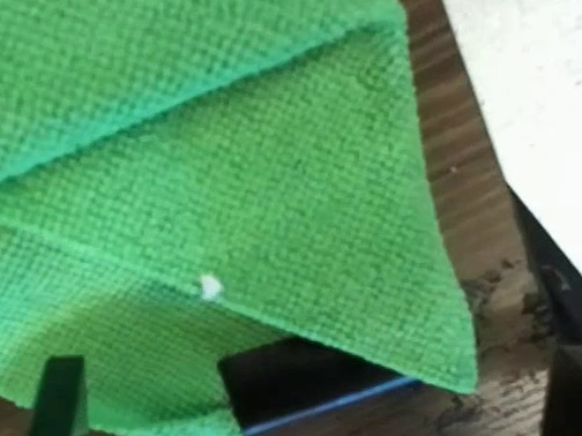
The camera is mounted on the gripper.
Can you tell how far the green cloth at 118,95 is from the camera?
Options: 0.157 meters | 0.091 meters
0.157 meters
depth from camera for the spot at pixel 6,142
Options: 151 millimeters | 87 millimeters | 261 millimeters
151 millimeters
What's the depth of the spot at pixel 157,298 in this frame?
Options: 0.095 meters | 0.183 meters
0.183 meters
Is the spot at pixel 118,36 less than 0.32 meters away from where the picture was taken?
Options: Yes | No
Yes
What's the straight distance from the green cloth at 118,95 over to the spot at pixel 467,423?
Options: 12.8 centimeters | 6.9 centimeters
12.8 centimeters
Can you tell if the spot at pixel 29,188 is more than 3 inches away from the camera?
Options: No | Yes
Yes
